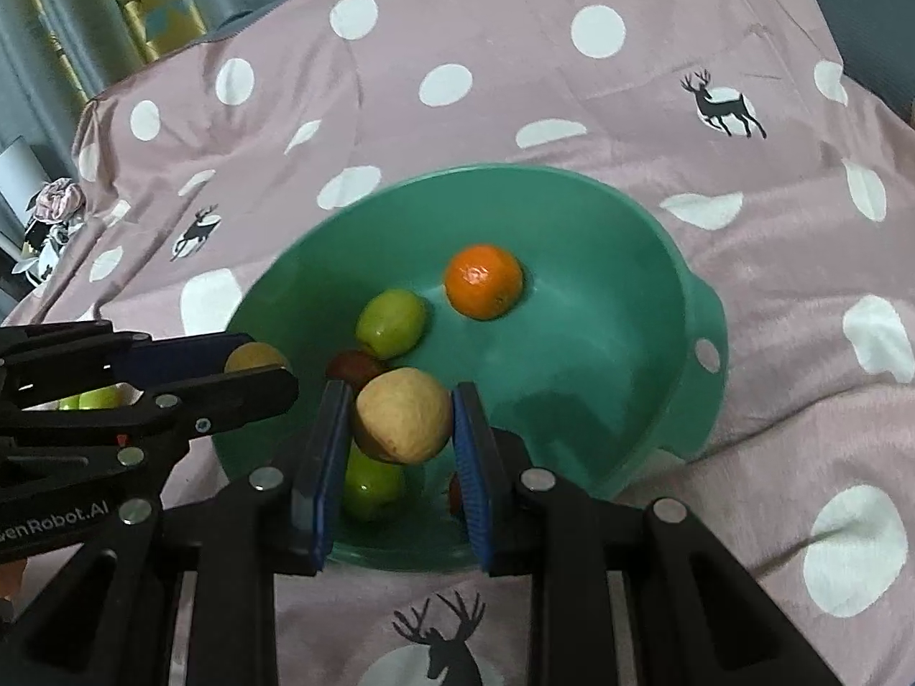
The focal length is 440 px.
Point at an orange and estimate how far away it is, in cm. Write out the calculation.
Position in the image: (481, 277)
Endpoints: (443, 282), (522, 282)
Size in the image = 522 - 443 = 79 px
Physical size ≈ 4.5 cm
Distance from the camera = focal length * physical size / size in the image = 440 * 4.5 / 79 = 25.1 cm
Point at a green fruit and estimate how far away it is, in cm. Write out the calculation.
Position in the image: (393, 322)
Endpoints: (372, 355), (411, 292)
Size in the image = sqrt((411 - 372)^2 + (355 - 292)^2) = 74 px
Physical size ≈ 4.2 cm
Distance from the camera = focal length * physical size / size in the image = 440 * 4.2 / 74 = 25.0 cm
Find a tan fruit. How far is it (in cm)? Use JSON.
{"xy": [405, 406], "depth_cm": 10.6}
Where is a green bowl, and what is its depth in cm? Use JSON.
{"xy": [592, 368], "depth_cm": 20.6}
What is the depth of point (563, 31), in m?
0.44
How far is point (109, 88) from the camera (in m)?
0.61
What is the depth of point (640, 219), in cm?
16.7
